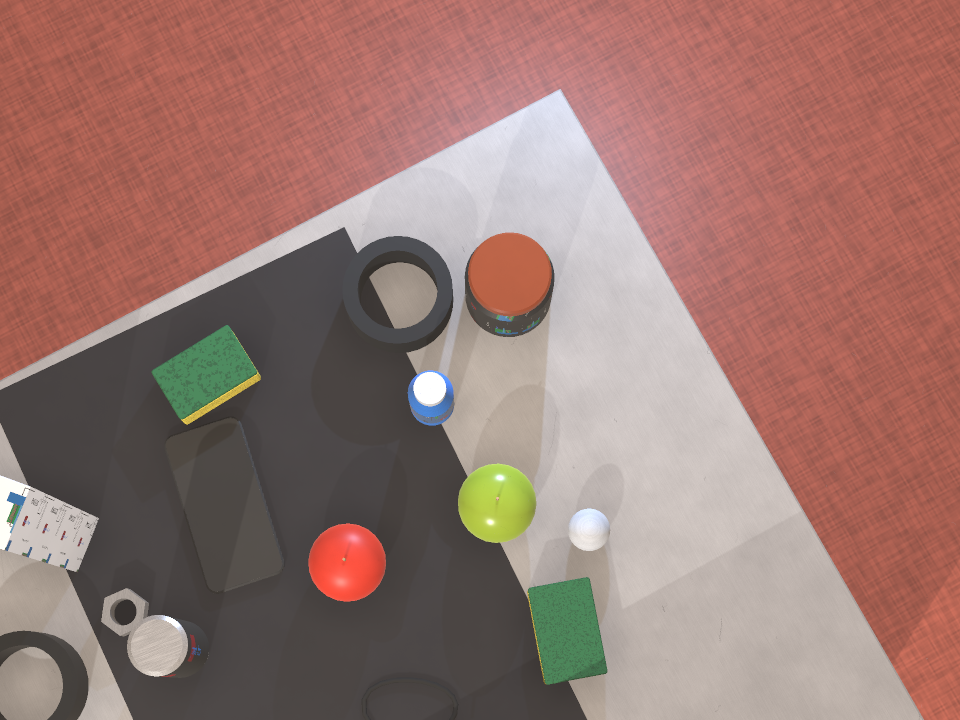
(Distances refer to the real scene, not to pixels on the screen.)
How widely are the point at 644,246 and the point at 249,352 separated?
1.312 feet

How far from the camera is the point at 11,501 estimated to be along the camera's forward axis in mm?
1450

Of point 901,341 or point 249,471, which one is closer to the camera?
point 249,471

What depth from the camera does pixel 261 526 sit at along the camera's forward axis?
1.706 m

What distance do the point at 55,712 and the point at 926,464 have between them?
1.356m

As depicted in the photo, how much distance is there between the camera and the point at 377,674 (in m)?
1.689

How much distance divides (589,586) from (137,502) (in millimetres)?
438

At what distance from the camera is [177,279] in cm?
256.8

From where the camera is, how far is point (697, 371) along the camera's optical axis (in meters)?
1.743

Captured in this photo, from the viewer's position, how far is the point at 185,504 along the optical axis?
5.611 feet

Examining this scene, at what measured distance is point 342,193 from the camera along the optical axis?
2.592 meters

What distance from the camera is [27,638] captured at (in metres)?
1.648

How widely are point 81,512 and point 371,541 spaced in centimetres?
26.6

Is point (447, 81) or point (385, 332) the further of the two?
point (447, 81)

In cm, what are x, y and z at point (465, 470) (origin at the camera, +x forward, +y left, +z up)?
(172.5, 1.4, -10.6)

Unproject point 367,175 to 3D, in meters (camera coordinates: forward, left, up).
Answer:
(2.597, 0.163, 0.267)

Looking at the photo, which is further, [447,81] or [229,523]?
[447,81]
